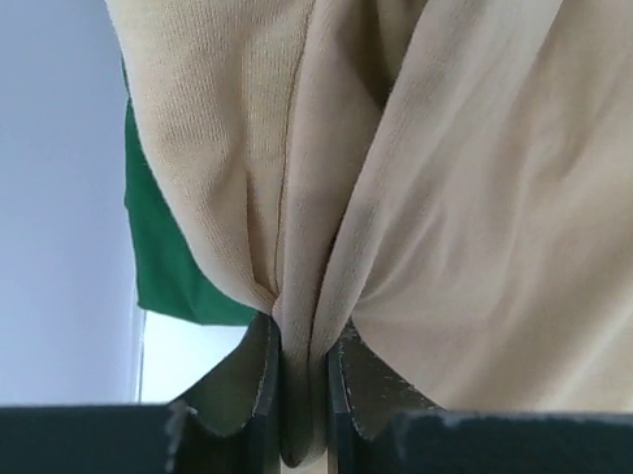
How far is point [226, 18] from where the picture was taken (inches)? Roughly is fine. Roughly 4 inches.
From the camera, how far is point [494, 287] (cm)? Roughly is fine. I'd say 15 centimeters.
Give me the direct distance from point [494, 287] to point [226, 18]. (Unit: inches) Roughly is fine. It's about 4 inches.
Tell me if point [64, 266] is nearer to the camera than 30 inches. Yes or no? Yes
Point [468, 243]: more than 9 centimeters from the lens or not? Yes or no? Yes
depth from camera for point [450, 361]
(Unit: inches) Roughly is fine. 7 inches from the camera.
